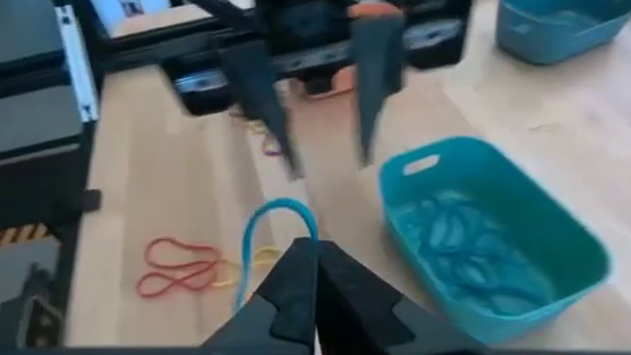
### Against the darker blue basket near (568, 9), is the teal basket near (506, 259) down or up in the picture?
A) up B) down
B

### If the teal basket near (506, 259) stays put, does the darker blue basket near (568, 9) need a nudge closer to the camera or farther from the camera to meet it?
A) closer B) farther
A

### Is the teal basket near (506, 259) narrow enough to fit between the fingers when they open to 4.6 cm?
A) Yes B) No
B

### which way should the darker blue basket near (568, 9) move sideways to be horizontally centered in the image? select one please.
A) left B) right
A

